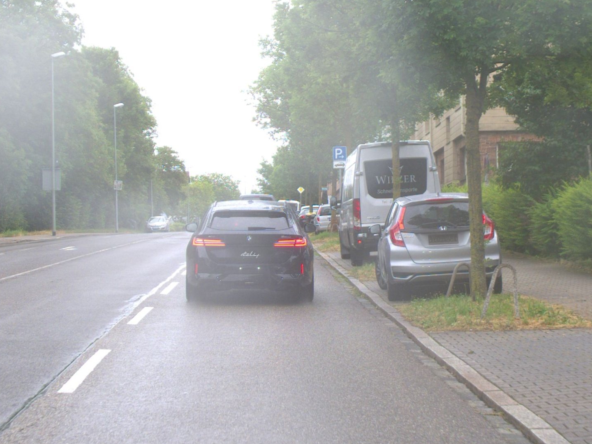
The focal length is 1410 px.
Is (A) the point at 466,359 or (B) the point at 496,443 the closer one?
(B) the point at 496,443

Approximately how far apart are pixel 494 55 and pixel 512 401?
727cm

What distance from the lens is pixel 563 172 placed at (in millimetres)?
29850

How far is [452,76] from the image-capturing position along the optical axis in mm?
18517

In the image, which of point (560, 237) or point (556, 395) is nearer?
point (556, 395)

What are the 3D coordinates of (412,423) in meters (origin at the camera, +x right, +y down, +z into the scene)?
(0.80, 1.38, 9.70)

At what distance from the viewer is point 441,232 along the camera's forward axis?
791 inches

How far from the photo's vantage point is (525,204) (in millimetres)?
31131

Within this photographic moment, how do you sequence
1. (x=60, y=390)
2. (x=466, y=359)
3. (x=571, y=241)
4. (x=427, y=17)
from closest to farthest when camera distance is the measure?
(x=60, y=390) < (x=466, y=359) < (x=427, y=17) < (x=571, y=241)

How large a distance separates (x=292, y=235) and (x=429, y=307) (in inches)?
94.9

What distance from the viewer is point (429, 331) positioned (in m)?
16.1

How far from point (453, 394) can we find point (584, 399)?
1094 mm

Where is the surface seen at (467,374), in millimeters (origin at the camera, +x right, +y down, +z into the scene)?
(1496, 1325, 12344)

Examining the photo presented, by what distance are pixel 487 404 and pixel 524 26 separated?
7.39 metres

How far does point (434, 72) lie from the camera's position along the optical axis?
712 inches

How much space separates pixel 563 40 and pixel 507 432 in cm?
827

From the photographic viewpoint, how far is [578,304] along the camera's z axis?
18299 millimetres

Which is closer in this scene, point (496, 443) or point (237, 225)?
point (496, 443)

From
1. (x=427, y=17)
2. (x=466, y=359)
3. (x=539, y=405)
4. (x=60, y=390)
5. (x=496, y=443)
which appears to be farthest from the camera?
(x=427, y=17)

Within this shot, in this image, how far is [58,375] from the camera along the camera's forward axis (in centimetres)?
1203

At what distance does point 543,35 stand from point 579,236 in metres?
9.90

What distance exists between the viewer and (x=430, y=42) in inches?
697

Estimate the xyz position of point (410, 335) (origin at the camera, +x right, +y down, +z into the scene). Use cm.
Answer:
(131, 129, 1615)
